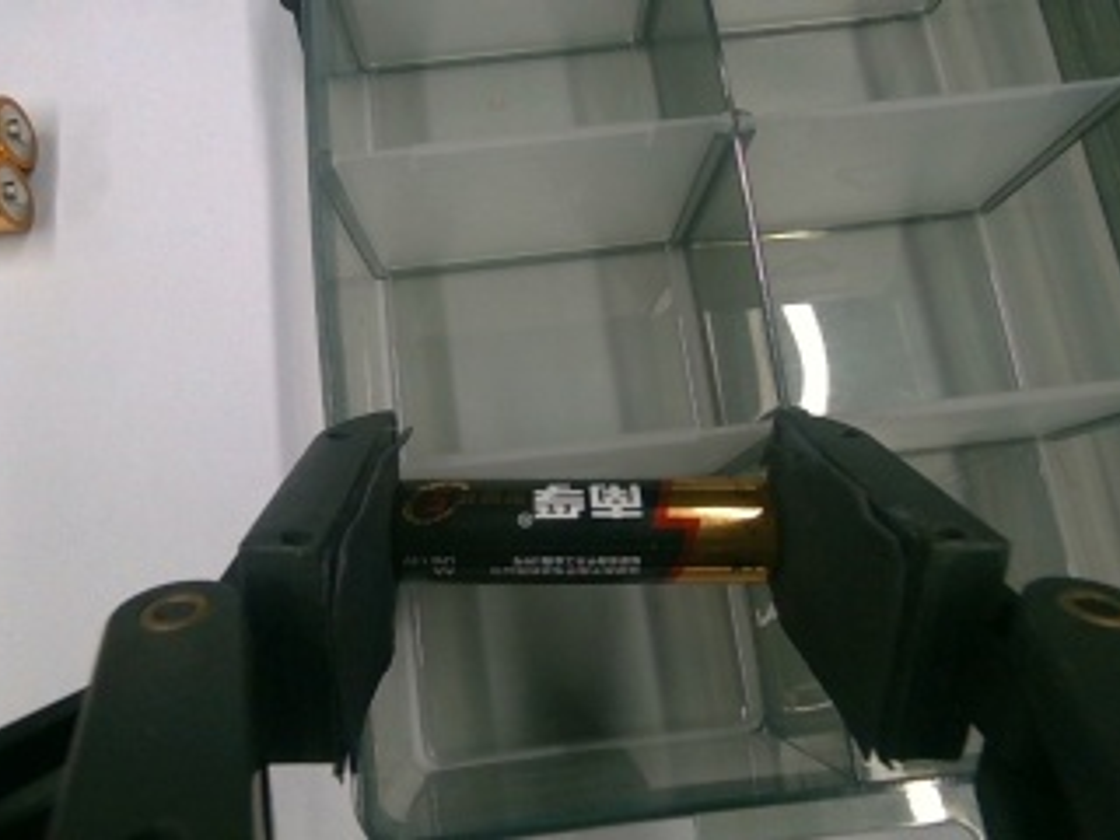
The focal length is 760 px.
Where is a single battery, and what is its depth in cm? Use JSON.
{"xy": [582, 530], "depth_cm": 8.4}
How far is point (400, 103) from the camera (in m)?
0.165
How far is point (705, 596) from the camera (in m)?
0.142
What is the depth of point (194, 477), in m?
0.149
